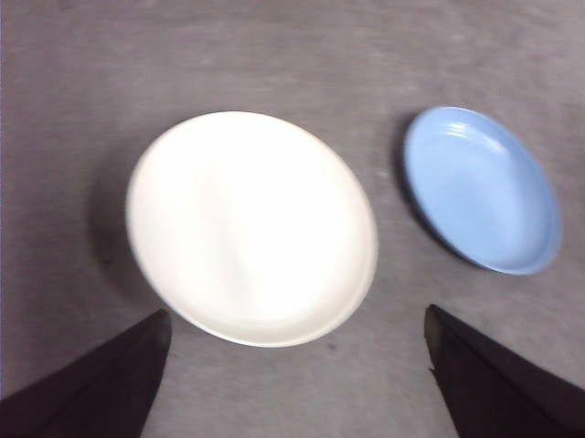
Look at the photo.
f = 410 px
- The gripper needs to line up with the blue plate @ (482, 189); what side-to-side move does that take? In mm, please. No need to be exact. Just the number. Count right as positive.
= 210
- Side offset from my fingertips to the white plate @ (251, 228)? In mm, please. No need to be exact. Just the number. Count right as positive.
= -42
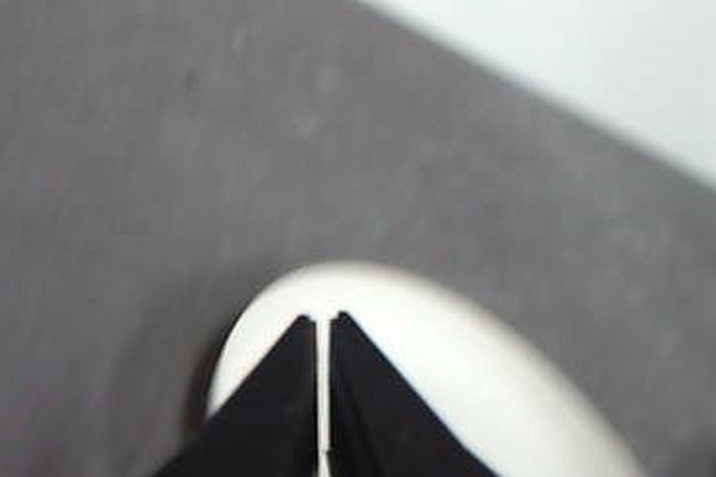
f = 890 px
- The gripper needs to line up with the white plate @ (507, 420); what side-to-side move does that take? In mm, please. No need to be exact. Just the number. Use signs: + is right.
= 78
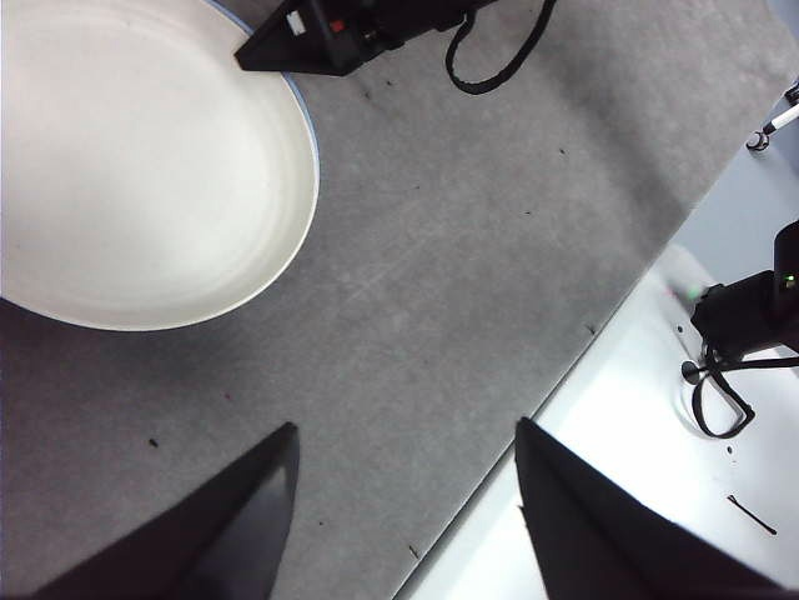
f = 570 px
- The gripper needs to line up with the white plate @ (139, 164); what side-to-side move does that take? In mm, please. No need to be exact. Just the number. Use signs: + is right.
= -148
